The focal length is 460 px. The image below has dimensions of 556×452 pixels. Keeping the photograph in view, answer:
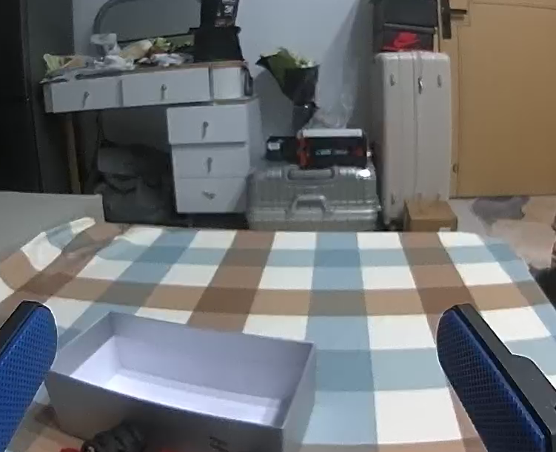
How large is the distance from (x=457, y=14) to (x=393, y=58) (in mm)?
721

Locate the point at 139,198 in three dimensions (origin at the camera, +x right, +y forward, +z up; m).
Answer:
(-0.642, 2.056, 0.120)

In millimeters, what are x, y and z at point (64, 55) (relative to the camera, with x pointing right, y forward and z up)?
(-1070, 1998, 838)

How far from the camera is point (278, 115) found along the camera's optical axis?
217.9cm

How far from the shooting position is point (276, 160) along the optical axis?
5.656 feet

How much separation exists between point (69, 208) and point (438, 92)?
4.674 ft

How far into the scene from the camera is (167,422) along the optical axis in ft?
0.877

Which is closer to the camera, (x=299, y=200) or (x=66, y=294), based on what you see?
(x=66, y=294)

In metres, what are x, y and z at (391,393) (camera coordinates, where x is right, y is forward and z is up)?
(0.096, 0.360, -0.142)

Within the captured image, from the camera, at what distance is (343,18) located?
204.6cm

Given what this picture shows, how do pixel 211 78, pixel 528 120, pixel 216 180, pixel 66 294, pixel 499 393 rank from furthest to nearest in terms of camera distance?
pixel 528 120 → pixel 216 180 → pixel 211 78 → pixel 66 294 → pixel 499 393

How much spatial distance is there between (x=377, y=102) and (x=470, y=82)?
26.29 inches

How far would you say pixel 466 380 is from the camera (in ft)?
0.318

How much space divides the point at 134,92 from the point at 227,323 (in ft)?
5.149

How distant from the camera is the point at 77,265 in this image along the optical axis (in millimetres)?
619

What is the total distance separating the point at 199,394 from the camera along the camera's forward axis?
364mm

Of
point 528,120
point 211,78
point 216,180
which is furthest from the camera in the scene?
point 528,120

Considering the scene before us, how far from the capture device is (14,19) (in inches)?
66.75

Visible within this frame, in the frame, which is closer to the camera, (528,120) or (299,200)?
(299,200)

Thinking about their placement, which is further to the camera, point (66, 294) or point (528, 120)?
point (528, 120)

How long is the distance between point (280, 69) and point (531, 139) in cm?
139.2

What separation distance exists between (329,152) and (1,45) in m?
1.608

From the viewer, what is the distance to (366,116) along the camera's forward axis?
7.217 feet
